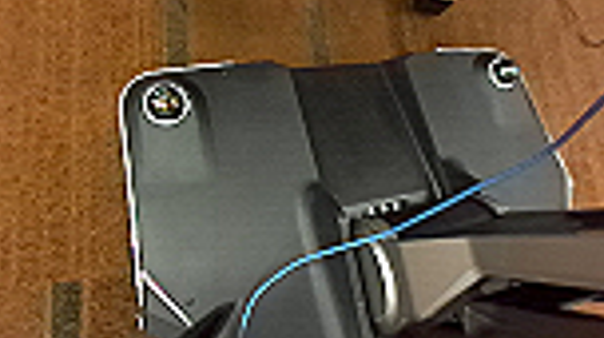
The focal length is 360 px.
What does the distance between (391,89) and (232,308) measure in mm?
523

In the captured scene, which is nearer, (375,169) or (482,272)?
(482,272)

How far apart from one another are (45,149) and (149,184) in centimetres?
37.6

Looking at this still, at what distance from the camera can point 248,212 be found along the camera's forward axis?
1.384ft

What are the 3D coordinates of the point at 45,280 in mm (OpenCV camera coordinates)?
(-443, 192, 614)

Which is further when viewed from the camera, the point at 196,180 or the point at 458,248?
the point at 196,180

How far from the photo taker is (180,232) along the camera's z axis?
0.402 meters

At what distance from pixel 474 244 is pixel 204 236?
27.3cm

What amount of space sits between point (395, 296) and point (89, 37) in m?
0.718

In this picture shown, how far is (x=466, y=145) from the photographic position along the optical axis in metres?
0.547

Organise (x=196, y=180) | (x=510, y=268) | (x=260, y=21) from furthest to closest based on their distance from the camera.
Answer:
(x=260, y=21), (x=196, y=180), (x=510, y=268)

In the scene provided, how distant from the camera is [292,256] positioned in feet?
1.338

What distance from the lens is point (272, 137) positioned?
0.456 metres

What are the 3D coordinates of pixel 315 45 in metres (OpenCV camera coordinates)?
(0.032, -0.292, 0.848)

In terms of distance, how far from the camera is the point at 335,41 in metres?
0.868

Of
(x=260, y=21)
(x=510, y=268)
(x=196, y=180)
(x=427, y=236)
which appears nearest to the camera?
(x=510, y=268)

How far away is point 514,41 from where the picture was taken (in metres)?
1.047

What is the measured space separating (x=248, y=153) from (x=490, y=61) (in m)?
0.437

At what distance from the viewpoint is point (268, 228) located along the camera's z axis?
16.41 inches

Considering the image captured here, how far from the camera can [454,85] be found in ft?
1.876

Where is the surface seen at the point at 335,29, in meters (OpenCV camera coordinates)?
(0.081, -0.339, 0.873)

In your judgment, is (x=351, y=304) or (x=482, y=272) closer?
(x=482, y=272)

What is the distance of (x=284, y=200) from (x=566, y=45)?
1119 millimetres
